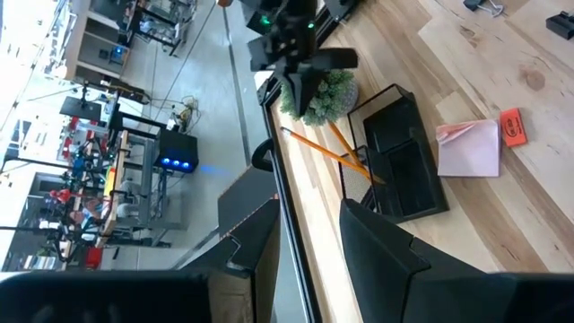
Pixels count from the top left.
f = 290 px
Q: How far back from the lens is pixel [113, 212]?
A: 3.21m
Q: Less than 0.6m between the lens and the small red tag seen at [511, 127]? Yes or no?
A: Yes
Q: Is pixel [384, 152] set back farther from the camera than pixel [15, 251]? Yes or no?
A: No
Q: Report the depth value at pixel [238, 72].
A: 3.39m
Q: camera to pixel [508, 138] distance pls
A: 0.37m
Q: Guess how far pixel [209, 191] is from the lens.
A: 3.28m
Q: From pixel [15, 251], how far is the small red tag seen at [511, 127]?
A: 4.58m
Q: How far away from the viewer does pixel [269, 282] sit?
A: 0.08m
